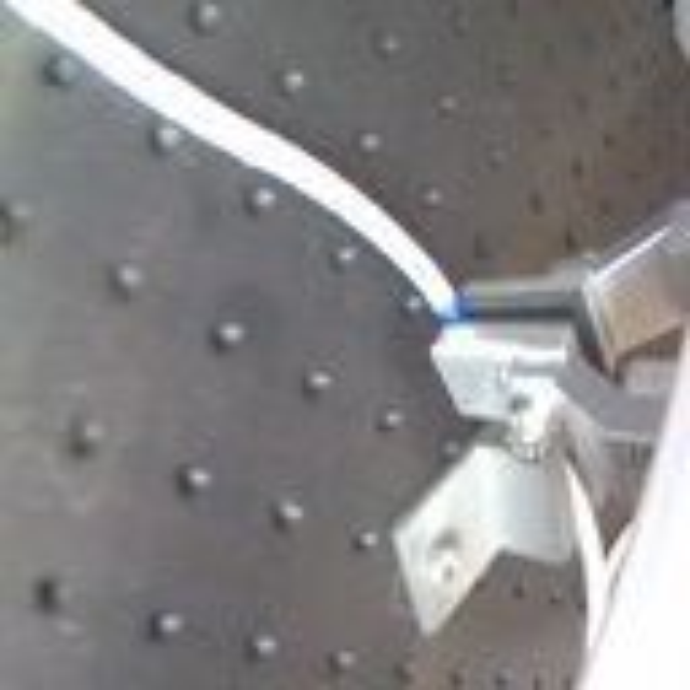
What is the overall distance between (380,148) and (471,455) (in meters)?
0.072

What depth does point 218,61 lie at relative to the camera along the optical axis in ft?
0.406

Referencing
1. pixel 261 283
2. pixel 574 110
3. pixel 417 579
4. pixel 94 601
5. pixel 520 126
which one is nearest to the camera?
pixel 94 601

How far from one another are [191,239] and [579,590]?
0.603 feet

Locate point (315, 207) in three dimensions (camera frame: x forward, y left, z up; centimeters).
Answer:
(13.9, 0.6, 2.6)

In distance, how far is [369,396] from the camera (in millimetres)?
148

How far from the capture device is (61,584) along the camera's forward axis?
0.336 ft

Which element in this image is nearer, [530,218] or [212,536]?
[212,536]

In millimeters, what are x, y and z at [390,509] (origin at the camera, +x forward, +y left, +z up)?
(153, -13, -32)

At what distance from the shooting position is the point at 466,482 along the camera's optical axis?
165mm

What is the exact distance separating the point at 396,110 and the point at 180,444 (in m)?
0.090

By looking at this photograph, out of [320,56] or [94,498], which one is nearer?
[94,498]

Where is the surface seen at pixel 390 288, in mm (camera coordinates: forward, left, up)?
(153, -13, 12)

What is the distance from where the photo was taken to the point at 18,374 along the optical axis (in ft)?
0.323

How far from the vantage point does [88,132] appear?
0.107 m

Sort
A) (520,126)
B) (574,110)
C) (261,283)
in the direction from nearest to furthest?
(261,283)
(520,126)
(574,110)

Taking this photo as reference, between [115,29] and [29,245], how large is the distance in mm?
39

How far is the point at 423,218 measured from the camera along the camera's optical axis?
0.161m

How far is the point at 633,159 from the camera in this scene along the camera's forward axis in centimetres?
24.8

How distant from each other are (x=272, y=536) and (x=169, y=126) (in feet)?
0.241

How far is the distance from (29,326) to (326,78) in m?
0.085

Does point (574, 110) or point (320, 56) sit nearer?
point (320, 56)

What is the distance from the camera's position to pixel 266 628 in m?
0.130
